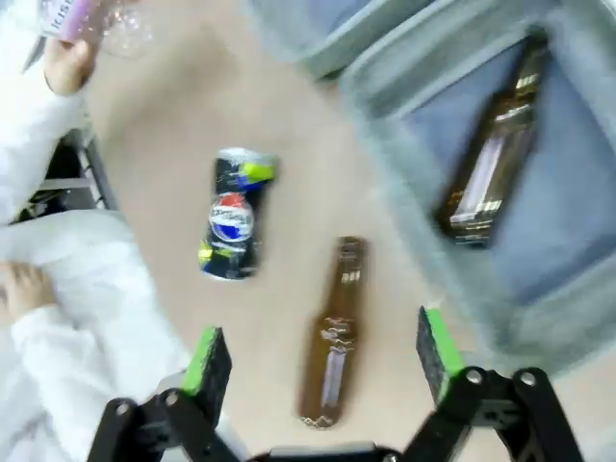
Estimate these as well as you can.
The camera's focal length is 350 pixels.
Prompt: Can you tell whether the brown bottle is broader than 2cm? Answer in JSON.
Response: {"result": true}

